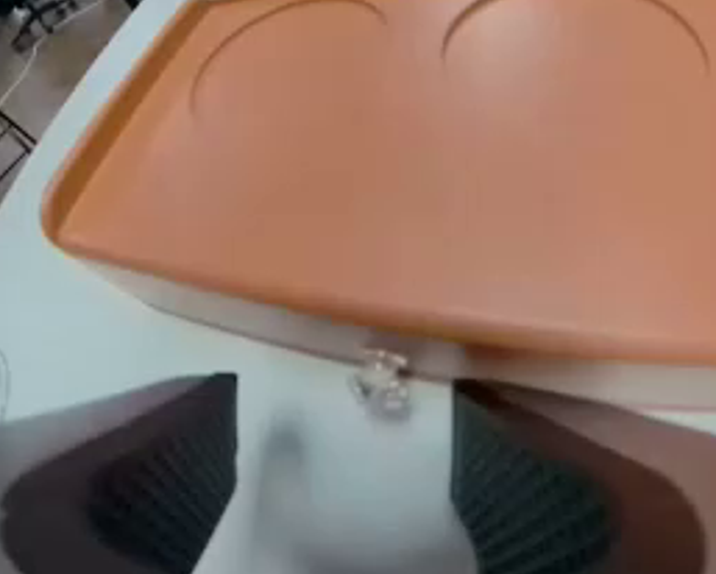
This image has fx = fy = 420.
i need the depth for the point at column 341, row 137
Tell me briefly.
The camera is 4.3 inches from the point at column 341, row 137.
From the camera, how far is the point at column 252, row 249? Tell me briefly.
Around 4.2 inches.
Can you tell how far the point at column 160, row 110 is from the camera? Tell me briefly.
5.0 inches or so.
Find the distance between the point at column 199, row 29 and the camera. Tell me briefly.
The camera is 5.3 inches from the point at column 199, row 29.
Please report the distance between the lens and the point at column 344, row 210. Tell me briefly.
4.1 inches from the camera.
What distance separates the point at column 260, row 126 from the camera? Tell me briefly.
4.6 inches from the camera.
What is the distance between the camera and the point at column 218, row 143? Tell me briefly.
It's 4.6 inches away.
